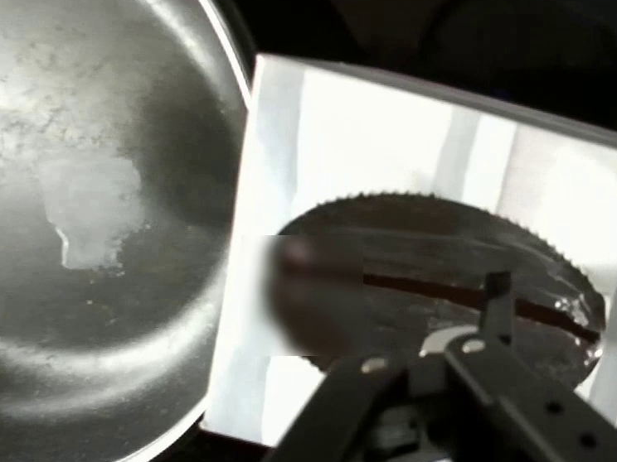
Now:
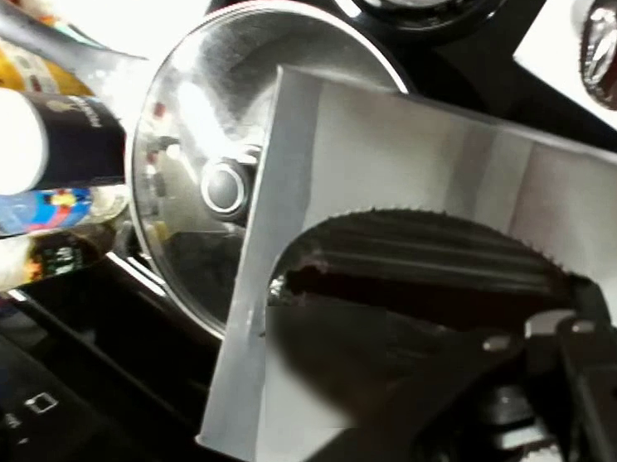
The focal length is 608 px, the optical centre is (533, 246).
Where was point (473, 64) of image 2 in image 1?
out of view
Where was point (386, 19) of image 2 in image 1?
out of view
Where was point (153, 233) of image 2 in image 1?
out of view
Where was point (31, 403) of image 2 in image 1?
out of view
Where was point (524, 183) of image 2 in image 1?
moved
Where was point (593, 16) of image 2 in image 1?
out of view
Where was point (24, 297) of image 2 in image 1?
out of view
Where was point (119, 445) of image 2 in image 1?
out of view
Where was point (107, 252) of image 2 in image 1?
out of view
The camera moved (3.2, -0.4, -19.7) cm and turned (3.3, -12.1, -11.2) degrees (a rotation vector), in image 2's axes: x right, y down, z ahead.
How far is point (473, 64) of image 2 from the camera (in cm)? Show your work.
Match in image 1: out of view, so can't triangulate
Depth ≈ 48.0 cm
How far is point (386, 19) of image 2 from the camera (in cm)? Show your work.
Match in image 1: out of view, so can't triangulate
Depth ≈ 49.1 cm
